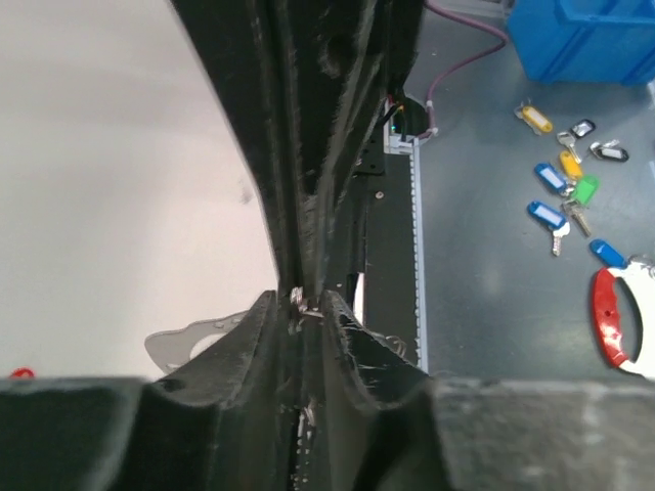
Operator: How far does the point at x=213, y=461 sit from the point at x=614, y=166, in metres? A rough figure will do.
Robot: 0.72 m
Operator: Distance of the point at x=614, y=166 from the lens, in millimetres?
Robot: 625 mm
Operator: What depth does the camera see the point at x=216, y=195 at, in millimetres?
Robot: 523 mm
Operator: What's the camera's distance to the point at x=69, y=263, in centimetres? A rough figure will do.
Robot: 46 cm
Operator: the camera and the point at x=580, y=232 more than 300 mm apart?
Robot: Yes
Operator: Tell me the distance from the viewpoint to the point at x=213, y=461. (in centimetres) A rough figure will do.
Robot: 5 cm
